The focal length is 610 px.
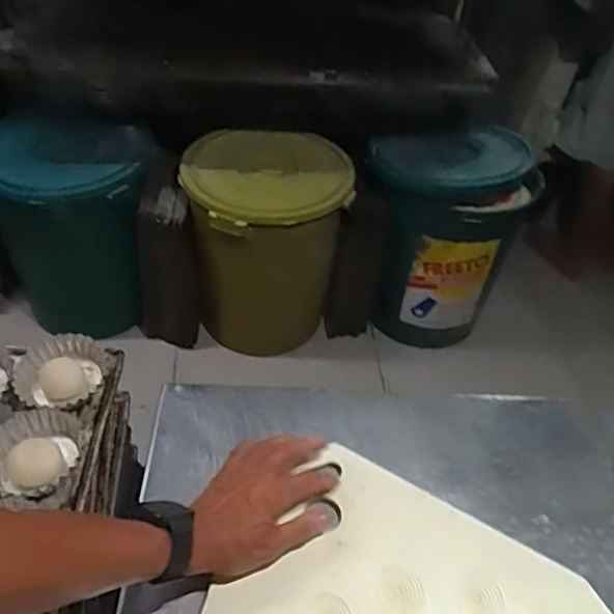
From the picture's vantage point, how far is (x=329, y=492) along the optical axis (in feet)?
1.919

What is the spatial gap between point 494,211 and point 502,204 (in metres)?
0.027

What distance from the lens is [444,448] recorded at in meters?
0.645

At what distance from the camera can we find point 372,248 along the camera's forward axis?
155.7 centimetres

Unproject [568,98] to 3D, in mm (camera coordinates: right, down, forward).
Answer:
(855, -682, 2000)

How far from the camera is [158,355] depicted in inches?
66.27

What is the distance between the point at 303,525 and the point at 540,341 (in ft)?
5.327

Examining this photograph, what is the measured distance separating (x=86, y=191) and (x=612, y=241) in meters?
1.626

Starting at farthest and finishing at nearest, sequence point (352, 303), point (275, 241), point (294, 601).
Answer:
1. point (352, 303)
2. point (275, 241)
3. point (294, 601)

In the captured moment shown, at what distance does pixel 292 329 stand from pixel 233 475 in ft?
3.879

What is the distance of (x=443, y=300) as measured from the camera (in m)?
1.668

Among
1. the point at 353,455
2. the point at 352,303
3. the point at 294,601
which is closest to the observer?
the point at 294,601

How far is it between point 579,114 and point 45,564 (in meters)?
2.041

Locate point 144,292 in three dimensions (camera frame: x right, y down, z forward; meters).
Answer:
(-0.429, -0.037, 1.618)

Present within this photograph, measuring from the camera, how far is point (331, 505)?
1.909 feet

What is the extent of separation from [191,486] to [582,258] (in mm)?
1806

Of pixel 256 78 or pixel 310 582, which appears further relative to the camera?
pixel 256 78

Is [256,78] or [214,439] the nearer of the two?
[214,439]

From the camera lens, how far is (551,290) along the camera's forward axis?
2.065m

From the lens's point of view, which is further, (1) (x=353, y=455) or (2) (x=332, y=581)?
(1) (x=353, y=455)

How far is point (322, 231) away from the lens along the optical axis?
4.905 ft

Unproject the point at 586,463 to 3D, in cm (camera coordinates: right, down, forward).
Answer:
(29.6, 16.5, 64.9)

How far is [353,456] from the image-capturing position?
2.043ft
